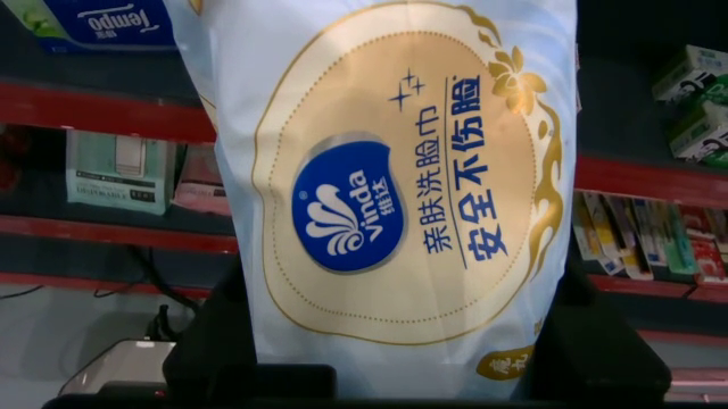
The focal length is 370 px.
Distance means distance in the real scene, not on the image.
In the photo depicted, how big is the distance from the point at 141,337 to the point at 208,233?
544mm

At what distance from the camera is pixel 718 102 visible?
0.374 m

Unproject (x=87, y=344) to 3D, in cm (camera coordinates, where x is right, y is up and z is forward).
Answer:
(-75.3, -38.3, 102.4)

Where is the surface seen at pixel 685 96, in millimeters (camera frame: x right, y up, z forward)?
(359, 122, 405)

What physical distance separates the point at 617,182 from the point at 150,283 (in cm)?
109.3

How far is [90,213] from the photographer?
2.308 ft

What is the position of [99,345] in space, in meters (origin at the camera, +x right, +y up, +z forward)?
(-0.720, -0.386, 1.024)

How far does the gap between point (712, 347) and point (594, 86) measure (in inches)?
50.86

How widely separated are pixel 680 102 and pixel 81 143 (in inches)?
35.75

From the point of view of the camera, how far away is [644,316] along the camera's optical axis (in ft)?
3.565

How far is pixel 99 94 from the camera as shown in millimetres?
334

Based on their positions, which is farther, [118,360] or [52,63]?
[118,360]

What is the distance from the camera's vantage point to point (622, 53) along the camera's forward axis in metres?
0.429

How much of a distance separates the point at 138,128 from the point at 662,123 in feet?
1.807

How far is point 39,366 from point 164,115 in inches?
42.38

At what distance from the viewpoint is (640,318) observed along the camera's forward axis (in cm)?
108.6

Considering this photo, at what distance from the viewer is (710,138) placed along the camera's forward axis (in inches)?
14.26

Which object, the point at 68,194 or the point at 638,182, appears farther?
the point at 68,194

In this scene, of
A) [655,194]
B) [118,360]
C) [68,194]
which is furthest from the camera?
[118,360]

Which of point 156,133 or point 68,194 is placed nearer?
point 156,133

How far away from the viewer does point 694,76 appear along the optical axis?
1.283 ft

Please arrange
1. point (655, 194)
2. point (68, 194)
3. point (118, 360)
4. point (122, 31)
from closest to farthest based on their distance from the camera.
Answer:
point (122, 31) → point (655, 194) → point (68, 194) → point (118, 360)

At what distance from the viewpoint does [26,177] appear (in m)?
0.711
